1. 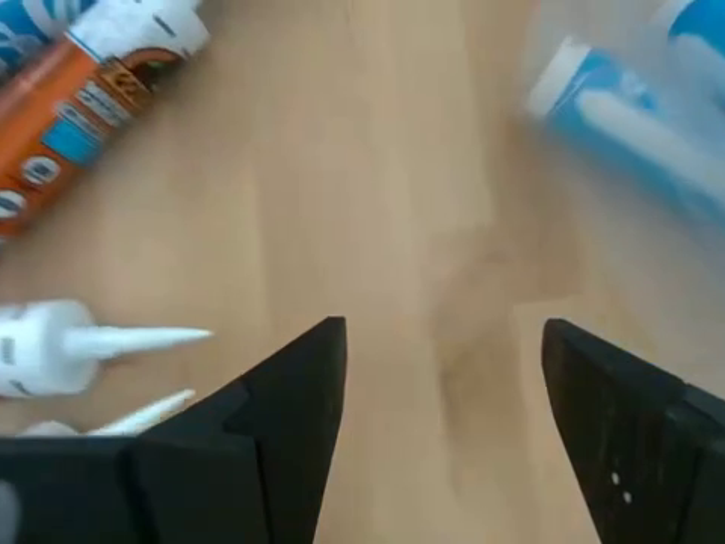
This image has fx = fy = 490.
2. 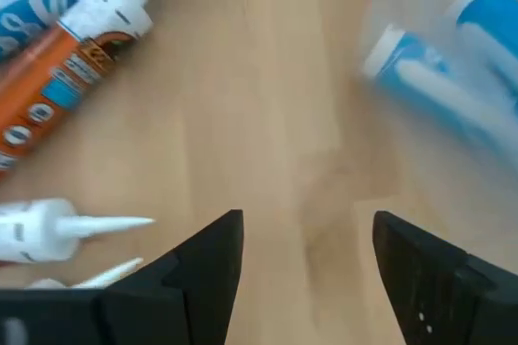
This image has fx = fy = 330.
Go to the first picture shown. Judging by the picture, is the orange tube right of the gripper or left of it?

left

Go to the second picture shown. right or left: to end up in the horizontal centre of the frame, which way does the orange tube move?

right

